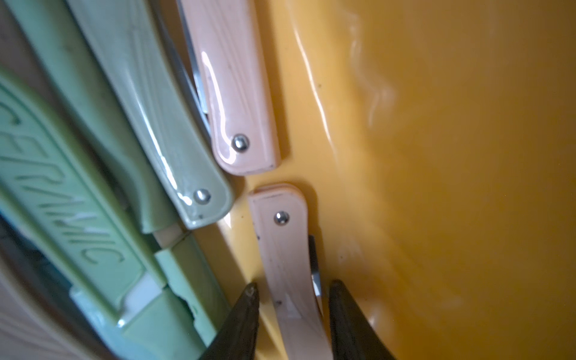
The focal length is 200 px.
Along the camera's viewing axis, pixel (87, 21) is 5.3 centimetres out.
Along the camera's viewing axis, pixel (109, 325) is 7.1 centimetres out.
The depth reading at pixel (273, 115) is 6.4 centimetres.
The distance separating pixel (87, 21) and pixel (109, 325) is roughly 8.9 centimetres.
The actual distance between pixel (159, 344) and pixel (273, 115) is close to 8.8 centimetres.
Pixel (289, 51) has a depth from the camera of 6.5 centimetres.
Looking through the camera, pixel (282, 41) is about 6.5 centimetres away.
